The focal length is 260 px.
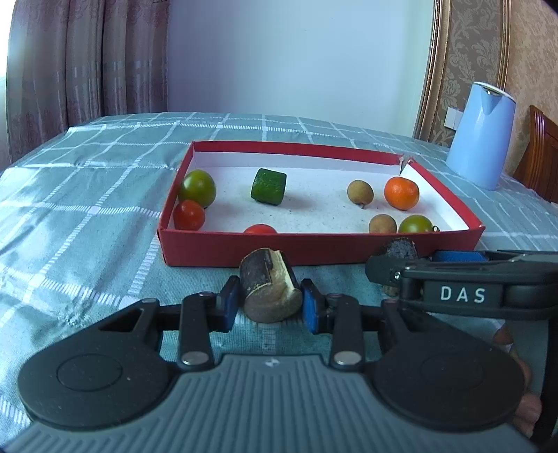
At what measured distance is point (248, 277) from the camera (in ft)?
0.461

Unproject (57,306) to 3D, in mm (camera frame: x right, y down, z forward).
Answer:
(-144, 57, 123)

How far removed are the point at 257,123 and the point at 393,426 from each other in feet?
1.887

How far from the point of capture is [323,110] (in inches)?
42.42

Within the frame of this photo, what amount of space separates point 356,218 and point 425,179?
158mm

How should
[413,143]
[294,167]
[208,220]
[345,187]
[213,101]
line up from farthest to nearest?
[213,101]
[413,143]
[294,167]
[345,187]
[208,220]

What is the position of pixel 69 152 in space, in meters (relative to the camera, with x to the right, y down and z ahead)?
(-0.358, -0.121, 0.345)

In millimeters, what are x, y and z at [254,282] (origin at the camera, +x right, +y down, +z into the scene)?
(-10, 32, 136)

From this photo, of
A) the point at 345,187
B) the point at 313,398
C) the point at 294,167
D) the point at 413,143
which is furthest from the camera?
the point at 413,143

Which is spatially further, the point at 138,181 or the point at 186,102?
the point at 186,102

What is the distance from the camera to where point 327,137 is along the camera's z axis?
1.642 feet

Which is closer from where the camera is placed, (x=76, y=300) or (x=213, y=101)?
(x=76, y=300)

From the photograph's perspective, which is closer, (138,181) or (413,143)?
(138,181)

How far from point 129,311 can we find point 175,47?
136.8 cm

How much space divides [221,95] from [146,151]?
0.924 metres

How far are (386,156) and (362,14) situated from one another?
36.15 inches

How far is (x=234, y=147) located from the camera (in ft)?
1.047

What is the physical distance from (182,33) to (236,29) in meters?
0.286

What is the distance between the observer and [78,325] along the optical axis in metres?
0.118

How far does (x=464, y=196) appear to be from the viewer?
0.355 meters

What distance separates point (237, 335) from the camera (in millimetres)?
138

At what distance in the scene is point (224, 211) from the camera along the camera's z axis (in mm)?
240

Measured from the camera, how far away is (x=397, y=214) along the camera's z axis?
0.275m
